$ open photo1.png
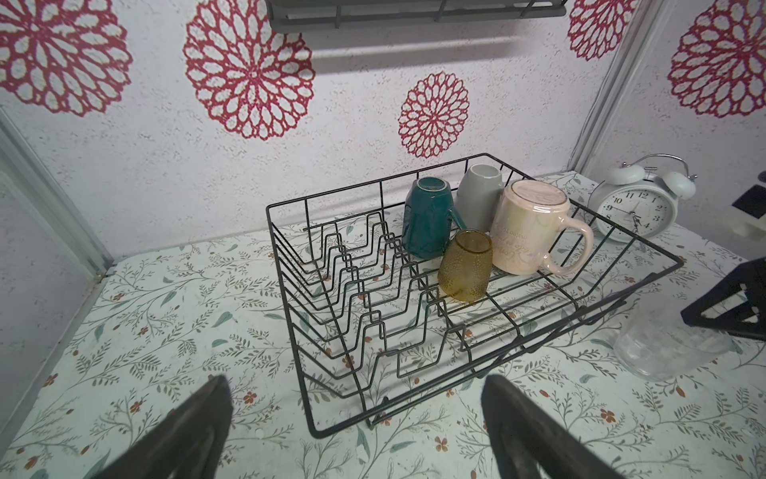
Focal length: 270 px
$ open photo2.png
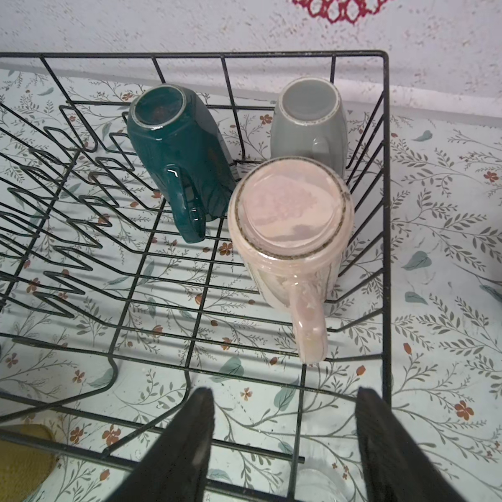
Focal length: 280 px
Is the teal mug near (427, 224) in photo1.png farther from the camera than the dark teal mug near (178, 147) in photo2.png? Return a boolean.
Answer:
true
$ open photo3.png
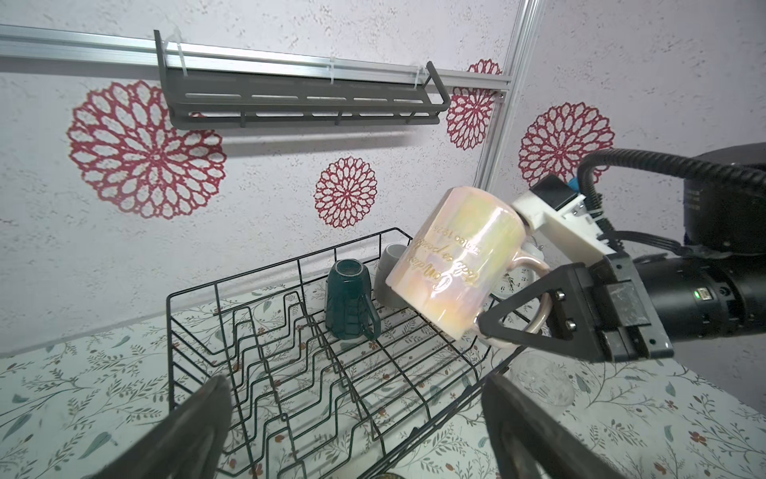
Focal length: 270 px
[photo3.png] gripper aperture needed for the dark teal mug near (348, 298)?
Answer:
about 7.6 cm
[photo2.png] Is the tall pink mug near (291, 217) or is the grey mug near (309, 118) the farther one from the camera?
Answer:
the grey mug
